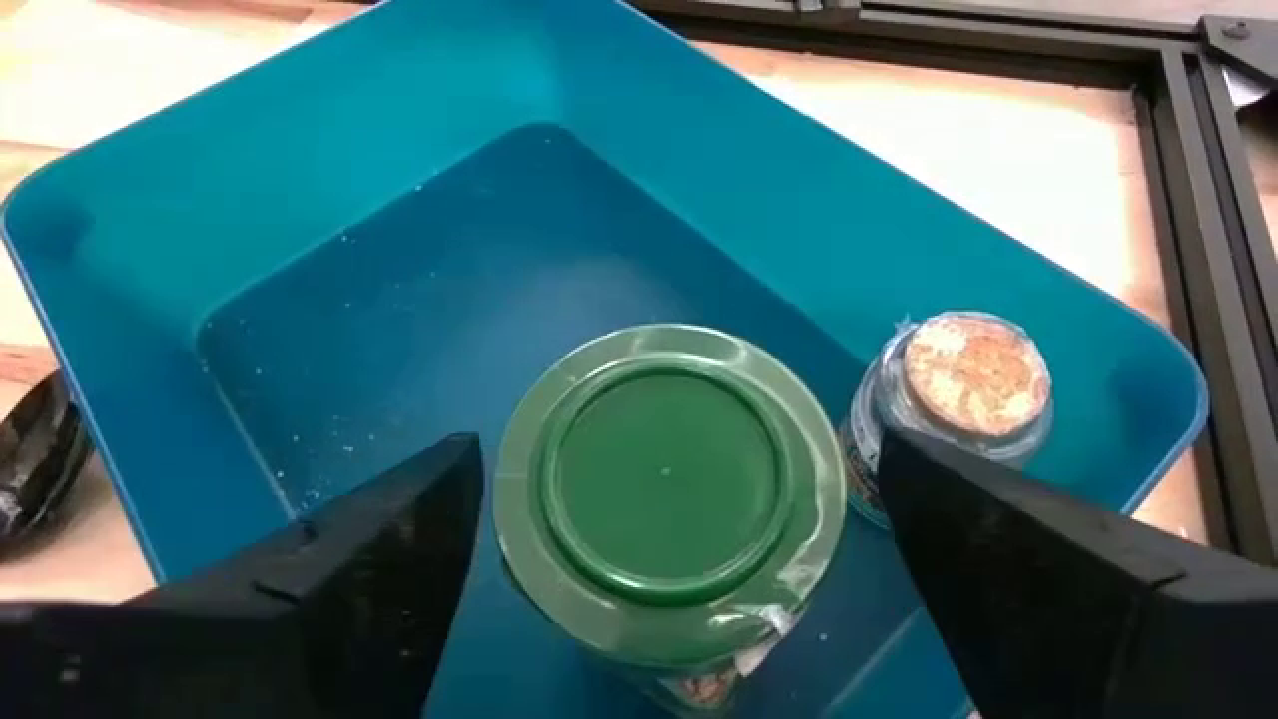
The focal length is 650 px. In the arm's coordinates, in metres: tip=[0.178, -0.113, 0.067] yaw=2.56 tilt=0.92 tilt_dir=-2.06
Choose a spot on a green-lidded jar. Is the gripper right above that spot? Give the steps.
Green-lidded jar: pixel (665, 490)
Spot straight below the gripper: (698, 468)
Error right in the picture ~ -0.003 m
Error up in the picture ~ -0.012 m
Picture right, in the arm's axes = (cos(yaw), sin(yaw)) = (cos(2.56), sin(2.56)) = (-0.836, 0.549)
Picture up, in the arm's axes = (-sin(yaw), cos(yaw)) = (-0.549, -0.836)
Move = error right * picture right + error up * picture up = -0.003 * (-0.836, 0.549) + (-0.012) * (-0.549, -0.836) = (0.009, 0.008) m
Target = tip + move = (0.178, -0.113) + (0.009, 0.008) = (0.187, -0.105) m
Length of the move = sqrt(0.009**2 + 0.008**2) = 0.012 m
Lined up (within 0.02 m)? 0.012 < 0.02, so yes
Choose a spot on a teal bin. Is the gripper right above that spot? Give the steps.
Teal bin: pixel (180, 180)
Spot straight below the gripper: (698, 468)
Error right in the picture ~ -0.164 m
Error up in the picture ~ 0.117 m
Picture right, in the arm's axes = (cos(yaw), sin(yaw)) = (cos(2.56), sin(2.56)) = (-0.836, 0.549)
Picture up, in the arm's axes = (-sin(yaw), cos(yaw)) = (-0.549, -0.836)
Move = error right * picture right + error up * picture up = -0.164 * (-0.836, 0.549) + 0.117 * (-0.549, -0.836) = (0.073, -0.188) m
Target = tip + move = (0.178, -0.113) + (0.073, -0.188) = (0.251, -0.301) m
Length of the move = sqrt(0.073**2 + (-0.188)**2) = 0.202 m
Lined up (within 0.02 m)? 0.202 >= 0.02, so no
